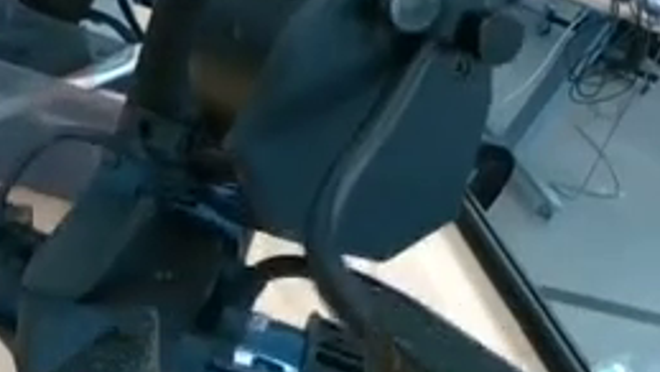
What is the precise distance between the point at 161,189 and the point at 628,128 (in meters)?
4.77

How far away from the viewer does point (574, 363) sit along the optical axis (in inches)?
23.58

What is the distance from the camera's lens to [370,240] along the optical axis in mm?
200

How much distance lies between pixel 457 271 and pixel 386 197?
47.8 centimetres

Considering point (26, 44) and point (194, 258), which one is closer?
point (194, 258)

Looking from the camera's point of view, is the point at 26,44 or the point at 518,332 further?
the point at 518,332

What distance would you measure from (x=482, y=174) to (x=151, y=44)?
1.902 ft

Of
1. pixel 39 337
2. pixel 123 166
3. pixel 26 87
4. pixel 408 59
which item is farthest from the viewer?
pixel 26 87

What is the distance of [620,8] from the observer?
2.77m

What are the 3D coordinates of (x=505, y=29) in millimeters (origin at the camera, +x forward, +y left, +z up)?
(199, -39, 36)

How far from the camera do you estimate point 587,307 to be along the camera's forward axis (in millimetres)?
2786

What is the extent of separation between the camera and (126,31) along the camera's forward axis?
0.60 metres

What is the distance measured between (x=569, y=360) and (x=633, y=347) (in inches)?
89.74

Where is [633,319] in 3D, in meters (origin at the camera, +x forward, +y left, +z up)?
(2.879, -0.966, -0.438)

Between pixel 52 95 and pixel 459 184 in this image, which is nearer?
pixel 459 184

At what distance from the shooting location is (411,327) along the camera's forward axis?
0.10 m

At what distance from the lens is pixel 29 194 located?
48.1 cm

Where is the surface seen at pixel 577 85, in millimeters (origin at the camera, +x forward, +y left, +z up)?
(3318, -909, 379)

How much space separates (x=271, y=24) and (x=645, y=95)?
5618mm

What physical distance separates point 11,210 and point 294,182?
15.6cm

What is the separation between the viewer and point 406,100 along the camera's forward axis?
7.57 inches

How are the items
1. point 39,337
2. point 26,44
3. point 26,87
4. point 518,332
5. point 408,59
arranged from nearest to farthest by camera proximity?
1. point 408,59
2. point 39,337
3. point 26,87
4. point 26,44
5. point 518,332

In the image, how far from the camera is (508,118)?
140.76 inches
